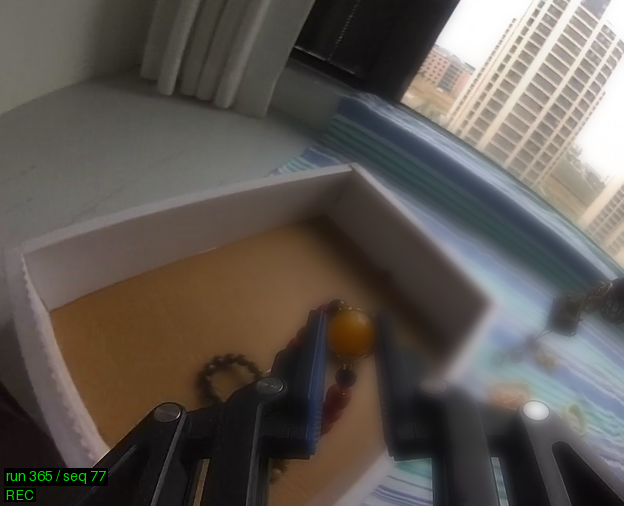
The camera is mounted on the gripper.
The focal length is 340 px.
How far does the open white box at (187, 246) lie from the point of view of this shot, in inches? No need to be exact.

15

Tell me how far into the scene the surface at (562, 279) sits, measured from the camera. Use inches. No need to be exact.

29

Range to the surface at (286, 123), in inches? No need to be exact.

30

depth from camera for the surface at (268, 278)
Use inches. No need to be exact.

17

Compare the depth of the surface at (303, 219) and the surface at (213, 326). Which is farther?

surface at (303, 219)

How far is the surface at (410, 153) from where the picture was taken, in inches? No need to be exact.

29

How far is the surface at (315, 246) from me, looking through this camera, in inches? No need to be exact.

20

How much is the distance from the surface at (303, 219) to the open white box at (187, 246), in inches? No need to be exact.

8

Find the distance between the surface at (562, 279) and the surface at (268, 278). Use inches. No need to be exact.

31

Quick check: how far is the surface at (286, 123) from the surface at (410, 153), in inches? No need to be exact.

12

